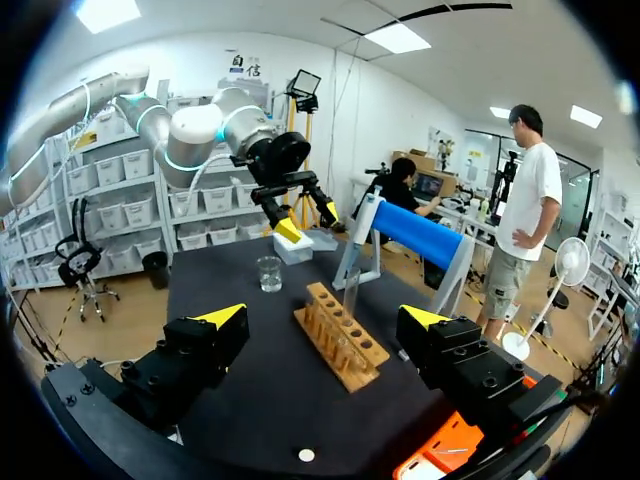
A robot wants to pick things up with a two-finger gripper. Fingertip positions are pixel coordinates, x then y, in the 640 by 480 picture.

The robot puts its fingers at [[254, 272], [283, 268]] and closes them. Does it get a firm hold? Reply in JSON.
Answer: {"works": true}

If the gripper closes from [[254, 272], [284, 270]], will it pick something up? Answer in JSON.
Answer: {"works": true}

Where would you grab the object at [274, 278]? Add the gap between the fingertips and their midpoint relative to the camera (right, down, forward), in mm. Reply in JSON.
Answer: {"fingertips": [[254, 273], [284, 271]], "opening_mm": 83, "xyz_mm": [-149, 106, 560]}

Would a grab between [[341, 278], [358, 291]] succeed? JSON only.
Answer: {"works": true}

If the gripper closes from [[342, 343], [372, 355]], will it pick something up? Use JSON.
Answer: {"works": false, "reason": "too_narrow"}

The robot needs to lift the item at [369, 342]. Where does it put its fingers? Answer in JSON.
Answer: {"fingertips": [[333, 287], [362, 277]]}

